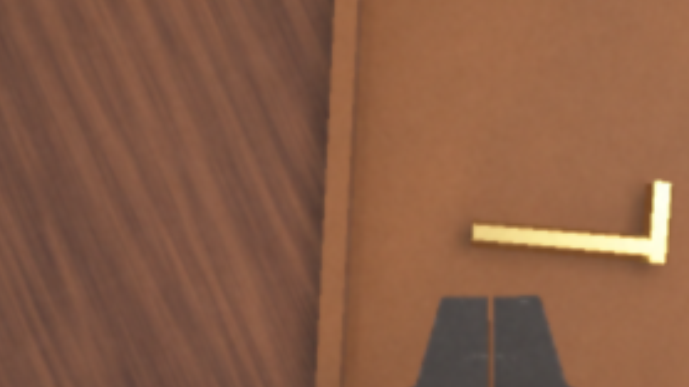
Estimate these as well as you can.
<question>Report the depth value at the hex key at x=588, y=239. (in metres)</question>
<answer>That's 0.234 m.</answer>
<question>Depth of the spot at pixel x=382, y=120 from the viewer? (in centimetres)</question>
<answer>It's roughly 26.2 cm from the lens.</answer>
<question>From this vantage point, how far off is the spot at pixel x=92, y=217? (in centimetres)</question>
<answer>I'd estimate 27.7 cm.</answer>
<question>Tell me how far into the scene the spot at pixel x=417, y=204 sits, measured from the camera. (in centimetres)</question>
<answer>It's about 25.5 cm away.</answer>
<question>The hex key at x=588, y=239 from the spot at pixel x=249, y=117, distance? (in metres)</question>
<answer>Roughly 0.127 m in a straight line.</answer>
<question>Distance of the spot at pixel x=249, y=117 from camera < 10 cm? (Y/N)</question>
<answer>N</answer>
